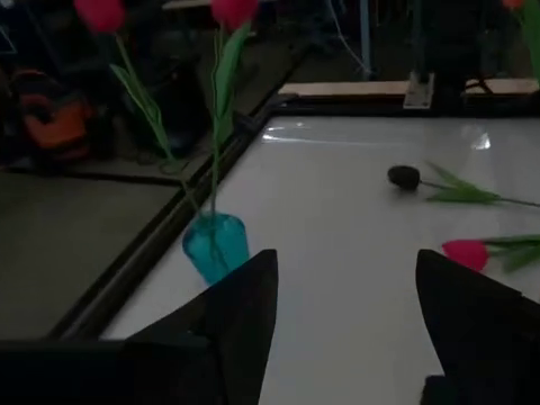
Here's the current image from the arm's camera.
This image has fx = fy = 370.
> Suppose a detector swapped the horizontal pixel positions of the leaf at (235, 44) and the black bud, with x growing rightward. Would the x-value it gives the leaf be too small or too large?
too large
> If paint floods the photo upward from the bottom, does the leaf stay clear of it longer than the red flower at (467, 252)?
yes
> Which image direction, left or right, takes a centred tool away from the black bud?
left
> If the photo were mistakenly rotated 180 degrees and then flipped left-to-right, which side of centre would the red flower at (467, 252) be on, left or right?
right
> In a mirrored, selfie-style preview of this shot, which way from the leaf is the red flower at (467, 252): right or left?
left
